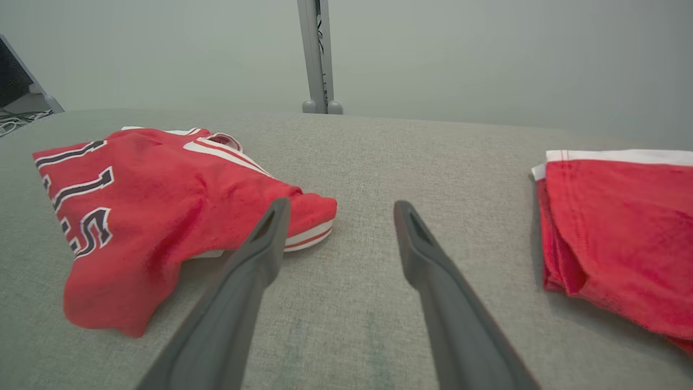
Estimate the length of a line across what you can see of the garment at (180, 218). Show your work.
Physical size ≈ 15.3 cm
Opposite edges: (72, 249), (296, 186)
Size in pixels = sqrt((296 - 72)^2 + (249 - 186)^2) = 233 px
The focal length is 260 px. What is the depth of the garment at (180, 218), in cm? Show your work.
Depth = focal length * physical size / size in pixels = 260 * 15.3 / 233 = 17.1 cm
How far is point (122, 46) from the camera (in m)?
0.688
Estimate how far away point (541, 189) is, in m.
0.228
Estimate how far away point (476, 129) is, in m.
0.345
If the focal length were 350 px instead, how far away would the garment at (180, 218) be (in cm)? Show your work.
Depth = focal length * physical size / size in pixels = 350 * 15.3 / 233 = 23.0 cm
